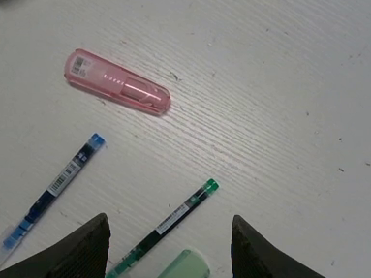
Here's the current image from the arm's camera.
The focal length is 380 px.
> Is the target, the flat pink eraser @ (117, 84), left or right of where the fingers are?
left
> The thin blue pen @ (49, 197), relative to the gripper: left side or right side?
left
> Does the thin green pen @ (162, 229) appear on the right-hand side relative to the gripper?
no
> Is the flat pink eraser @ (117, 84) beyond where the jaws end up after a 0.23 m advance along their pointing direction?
no
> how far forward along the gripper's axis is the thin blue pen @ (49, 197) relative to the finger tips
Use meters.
0.092
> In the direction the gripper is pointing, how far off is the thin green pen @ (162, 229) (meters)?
0.073
